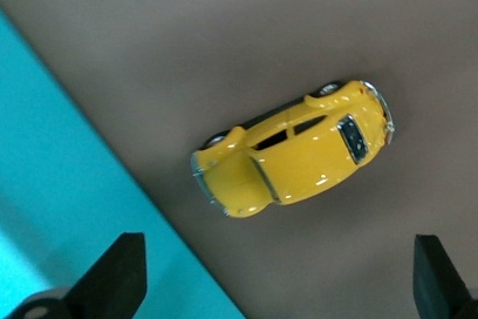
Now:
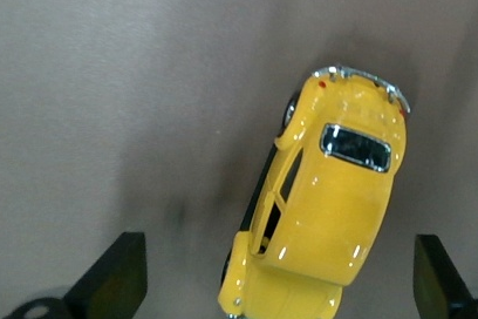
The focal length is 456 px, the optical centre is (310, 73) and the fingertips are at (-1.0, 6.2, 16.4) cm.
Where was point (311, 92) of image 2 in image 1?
[352, 89]
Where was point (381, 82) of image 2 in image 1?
[387, 114]
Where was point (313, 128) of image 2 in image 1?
[340, 110]
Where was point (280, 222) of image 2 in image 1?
[282, 144]
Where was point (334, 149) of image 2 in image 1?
[342, 127]
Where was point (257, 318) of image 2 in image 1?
[209, 181]
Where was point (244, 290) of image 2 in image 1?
[221, 160]
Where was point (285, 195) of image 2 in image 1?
[296, 131]
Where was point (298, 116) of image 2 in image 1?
[334, 96]
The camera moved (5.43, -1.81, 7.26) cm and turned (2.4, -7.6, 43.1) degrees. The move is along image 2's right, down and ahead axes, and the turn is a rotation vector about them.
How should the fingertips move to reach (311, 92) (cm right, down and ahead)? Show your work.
Same point in image 1: (352, 89)
Lens distortion: small
With the camera's turn undone = (352, 89) rotated by (-2.4, 7.6, -43.1) degrees = (415, 51)
Shift in x = 415 − 311 = 104 px
Pixels from centre = 415 − 310 = 105 px
Depth = (focal length × move right − pixels from centre × move ahead) ÷ shift = (456 × 5.43 − 105 × 7.26) ÷ 104 = (2476.08 − 762.3) ÷ 104 = 1713.78 ÷ 104 = 16.5 cm
Right of the camera = (x − centre x) × depth ÷ focal length = (311 − 310) × 16.5 ÷ 456 = 0.0 cm
Down from the camera = (y − centre y) × depth ÷ focal length = (92 − 73) × 16.5 ÷ 456 = 0.7 cm
From the fingertips = (right, down, depth) − fingertips = (0.0, 0.7, 16.5) − (-1.0, 6.2, 16.4) = (1.0, -5.5, 0.1) cm
If I closed now, would that point be between the fingertips? no
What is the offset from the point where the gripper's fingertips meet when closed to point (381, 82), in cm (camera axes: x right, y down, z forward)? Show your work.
Same point in image 1: (387, 114)
Lens distortion: small
With the camera's turn undone = (387, 114) rotated by (-2.4, 7.6, -43.1) degrees = (460, 45)
Shift in x = 460 − 381 = 79 px
Pixels from centre = 460 − 310 = 150 px
Depth = (focal length × move right − pixels from centre × move ahead) ÷ shift = (456 × 5.43 − 150 × 7.26) ÷ 79 = (2476.08 − 1089) ÷ 79 = 1387.08 ÷ 79 = 17.6 cm
Right of the camera = (x − centre x) × depth ÷ focal length = (381 − 310) × 17.6 ÷ 456 = 2.7 cm
Down from the camera = (y − centre y) × depth ÷ focal length = (82 − 73) × 17.6 ÷ 456 = 0.3 cm
From the fingertips = (right, down, depth) − fingertips = (2.7, 0.3, 17.6) − (-1.0, 6.2, 16.4) = (3.7, -5.9, 1.2) cm
If I closed now, would that point be between the fingertips? no
